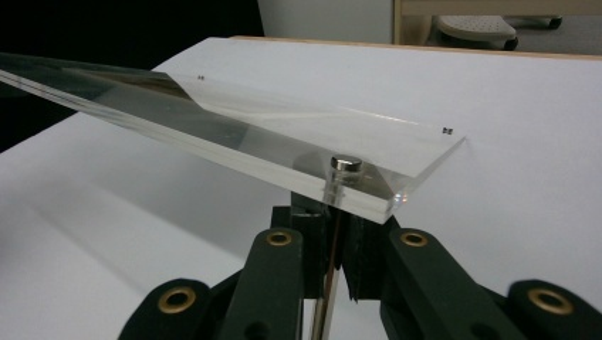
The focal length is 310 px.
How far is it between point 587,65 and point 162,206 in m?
0.43

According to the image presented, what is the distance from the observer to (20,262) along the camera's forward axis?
0.810ft

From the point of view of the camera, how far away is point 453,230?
0.20 m

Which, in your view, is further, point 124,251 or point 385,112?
point 385,112

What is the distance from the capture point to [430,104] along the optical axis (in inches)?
12.19

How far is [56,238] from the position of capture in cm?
26.0

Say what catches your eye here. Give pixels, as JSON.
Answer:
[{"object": "small metal stud", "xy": [345, 165]}]

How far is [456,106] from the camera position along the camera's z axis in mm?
298

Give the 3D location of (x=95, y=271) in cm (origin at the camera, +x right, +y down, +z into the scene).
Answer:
(-15.1, 7.5, 22.7)

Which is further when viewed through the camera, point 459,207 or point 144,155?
point 144,155

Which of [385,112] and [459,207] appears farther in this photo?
[385,112]

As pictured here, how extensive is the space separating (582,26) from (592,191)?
1970mm

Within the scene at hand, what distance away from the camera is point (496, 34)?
1485mm

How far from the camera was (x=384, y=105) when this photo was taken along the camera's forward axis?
0.32 metres

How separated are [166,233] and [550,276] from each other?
0.835ft

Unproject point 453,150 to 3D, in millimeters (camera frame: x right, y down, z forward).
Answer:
(122, -15, 245)

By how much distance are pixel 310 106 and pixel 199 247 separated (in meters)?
0.19

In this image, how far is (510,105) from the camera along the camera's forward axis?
0.936 feet
